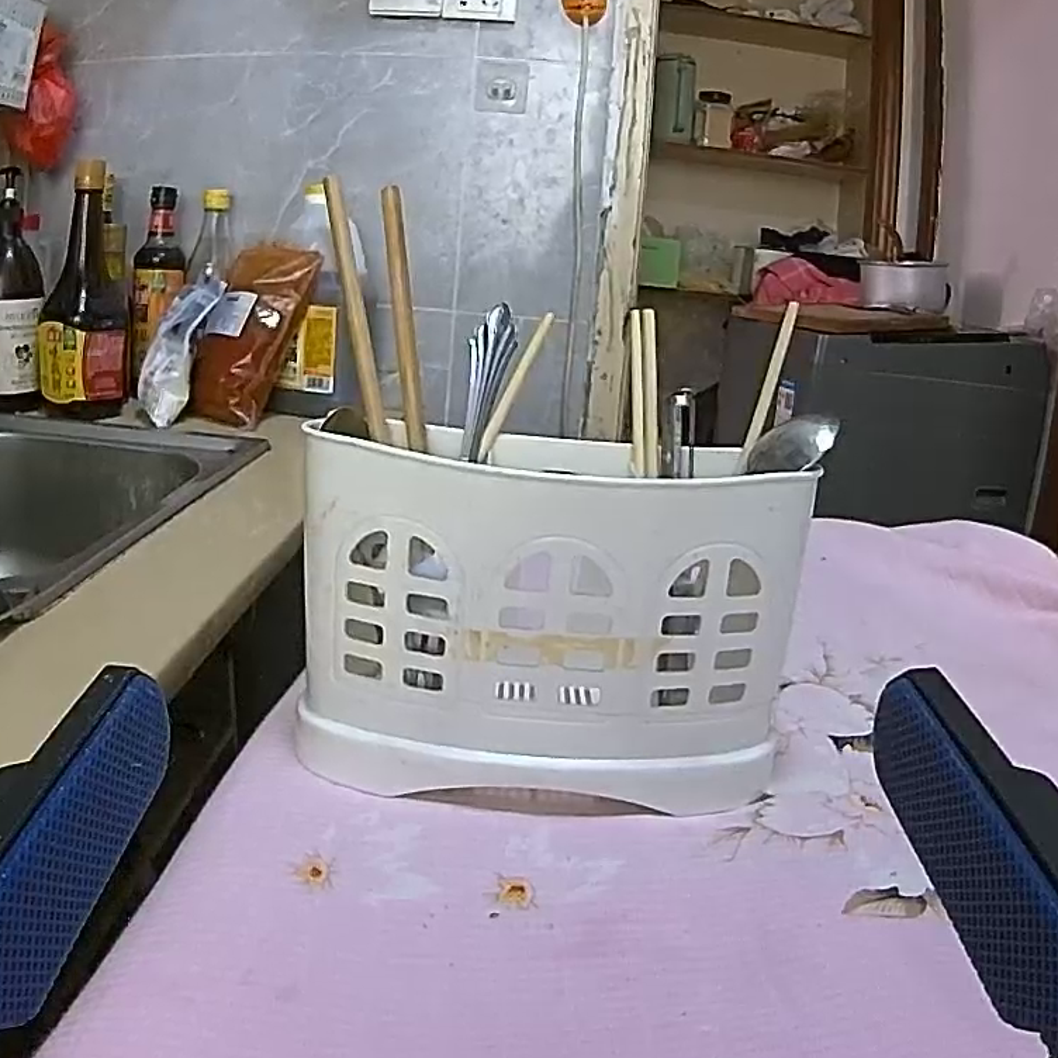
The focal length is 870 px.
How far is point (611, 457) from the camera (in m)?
0.339
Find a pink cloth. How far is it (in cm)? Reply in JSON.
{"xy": [386, 1053], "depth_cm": 17.4}
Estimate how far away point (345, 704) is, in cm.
29.5
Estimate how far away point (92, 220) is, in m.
0.786
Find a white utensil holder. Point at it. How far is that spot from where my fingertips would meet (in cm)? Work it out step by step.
Where the fingertips would meet: pixel (511, 655), depth ≈ 13.1 cm
White utensil holder: pixel (511, 621), depth ≈ 27.7 cm
Forward = object depth − fingertip depth = 27.7 − 13.1 = 14.6 cm
Right of the fingertips ≈ 0.0 cm
Down from the fingertips ≈ 2.7 cm
Straight-line distance = √(forward² + right² + down²) = √(14.6² + 0.0² + 2.7²) = 14.8 cm
